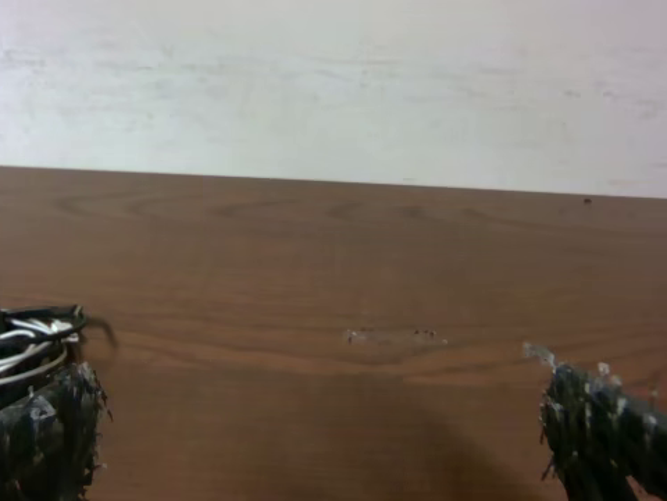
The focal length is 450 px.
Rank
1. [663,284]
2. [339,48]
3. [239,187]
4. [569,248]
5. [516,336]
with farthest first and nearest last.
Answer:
1. [239,187]
2. [339,48]
3. [569,248]
4. [663,284]
5. [516,336]

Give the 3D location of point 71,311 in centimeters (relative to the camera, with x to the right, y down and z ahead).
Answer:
(-20.5, 4.7, 34.0)

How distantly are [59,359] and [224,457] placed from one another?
0.455 feet

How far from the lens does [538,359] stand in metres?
0.348

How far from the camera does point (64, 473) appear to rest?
0.083 m

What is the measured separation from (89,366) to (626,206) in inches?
25.06

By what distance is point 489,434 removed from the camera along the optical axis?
0.946ft

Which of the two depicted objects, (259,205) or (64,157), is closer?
(259,205)

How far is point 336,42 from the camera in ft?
1.720

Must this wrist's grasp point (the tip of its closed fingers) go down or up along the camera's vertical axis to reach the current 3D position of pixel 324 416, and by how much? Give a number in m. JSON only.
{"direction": "down", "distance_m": 0.073}

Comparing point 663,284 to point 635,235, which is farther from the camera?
point 635,235

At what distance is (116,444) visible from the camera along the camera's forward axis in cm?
26.3

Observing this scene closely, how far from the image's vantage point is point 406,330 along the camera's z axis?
0.368 metres

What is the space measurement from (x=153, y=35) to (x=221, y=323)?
14.81 inches

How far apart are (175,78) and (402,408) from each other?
47.0 centimetres

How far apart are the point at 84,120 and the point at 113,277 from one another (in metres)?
0.296

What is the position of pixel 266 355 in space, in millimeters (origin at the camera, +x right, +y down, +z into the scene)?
(-50, 78, 334)

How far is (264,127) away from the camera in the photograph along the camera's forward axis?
579 millimetres

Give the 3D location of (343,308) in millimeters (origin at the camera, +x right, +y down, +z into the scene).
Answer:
(8, 49, 388)

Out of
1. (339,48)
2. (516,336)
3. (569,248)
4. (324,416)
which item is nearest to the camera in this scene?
(324,416)

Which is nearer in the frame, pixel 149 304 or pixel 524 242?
pixel 149 304

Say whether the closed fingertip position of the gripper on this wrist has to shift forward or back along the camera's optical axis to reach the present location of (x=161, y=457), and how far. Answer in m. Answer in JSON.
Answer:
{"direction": "forward", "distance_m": 0.164}

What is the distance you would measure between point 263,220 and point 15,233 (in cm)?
26.3

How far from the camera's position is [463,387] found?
320mm

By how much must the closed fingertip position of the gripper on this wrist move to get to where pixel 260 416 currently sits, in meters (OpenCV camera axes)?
(-0.042, 0.072, 0.193)

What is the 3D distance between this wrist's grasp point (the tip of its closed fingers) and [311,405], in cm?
21.5

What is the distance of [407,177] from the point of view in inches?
24.05
